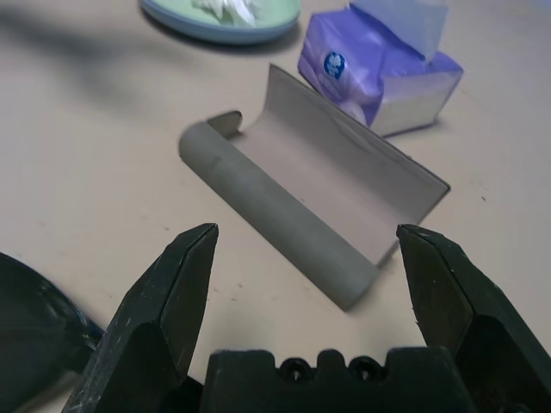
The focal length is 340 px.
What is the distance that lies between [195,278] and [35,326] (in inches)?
3.46

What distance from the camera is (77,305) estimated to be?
162 mm

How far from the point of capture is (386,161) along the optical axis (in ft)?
0.724

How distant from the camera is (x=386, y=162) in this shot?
220mm

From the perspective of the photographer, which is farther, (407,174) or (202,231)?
(407,174)

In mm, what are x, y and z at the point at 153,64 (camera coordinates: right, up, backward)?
(-108, 127, -303)

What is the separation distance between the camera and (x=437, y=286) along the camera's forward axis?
95 mm

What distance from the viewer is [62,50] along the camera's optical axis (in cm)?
28.6

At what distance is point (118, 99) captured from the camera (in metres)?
0.263

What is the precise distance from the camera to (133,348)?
0.071 metres

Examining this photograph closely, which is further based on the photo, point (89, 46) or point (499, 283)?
point (89, 46)

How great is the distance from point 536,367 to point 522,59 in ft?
2.137

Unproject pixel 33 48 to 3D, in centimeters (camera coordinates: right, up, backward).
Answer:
(-20.1, 13.1, -27.9)

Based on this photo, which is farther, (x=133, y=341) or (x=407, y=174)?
(x=407, y=174)

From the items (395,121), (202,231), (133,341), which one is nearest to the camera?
(133,341)

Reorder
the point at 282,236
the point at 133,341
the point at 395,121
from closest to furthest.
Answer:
the point at 133,341
the point at 282,236
the point at 395,121

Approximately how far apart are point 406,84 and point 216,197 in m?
0.182

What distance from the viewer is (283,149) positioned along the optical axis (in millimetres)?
264

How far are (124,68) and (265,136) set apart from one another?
0.140 metres

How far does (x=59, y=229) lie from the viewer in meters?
0.184

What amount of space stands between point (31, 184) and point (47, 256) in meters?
0.053

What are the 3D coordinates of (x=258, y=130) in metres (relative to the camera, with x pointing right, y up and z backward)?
(-0.012, 0.060, -0.271)

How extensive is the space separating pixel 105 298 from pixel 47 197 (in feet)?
0.246
